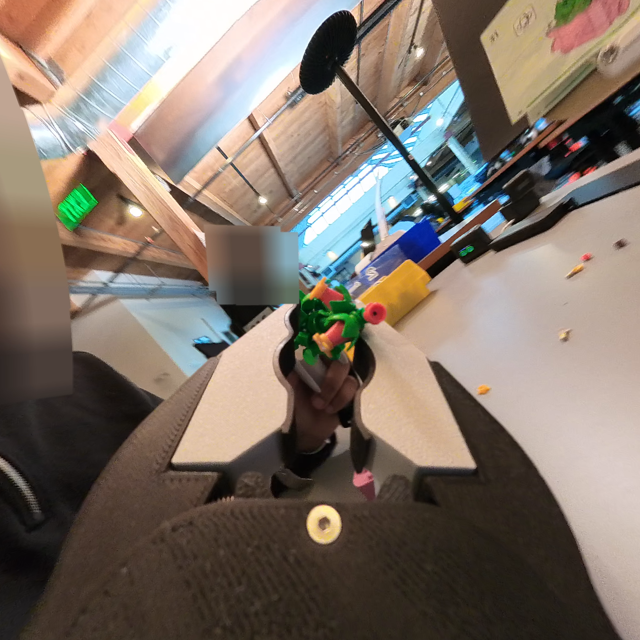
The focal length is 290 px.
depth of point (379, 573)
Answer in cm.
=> 4.3 cm.
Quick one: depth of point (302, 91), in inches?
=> 135.1 in.
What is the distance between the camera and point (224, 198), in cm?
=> 493.2 cm.
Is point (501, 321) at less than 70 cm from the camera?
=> Yes.
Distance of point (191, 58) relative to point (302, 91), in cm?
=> 167.6 cm.
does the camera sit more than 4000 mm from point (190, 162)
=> No.
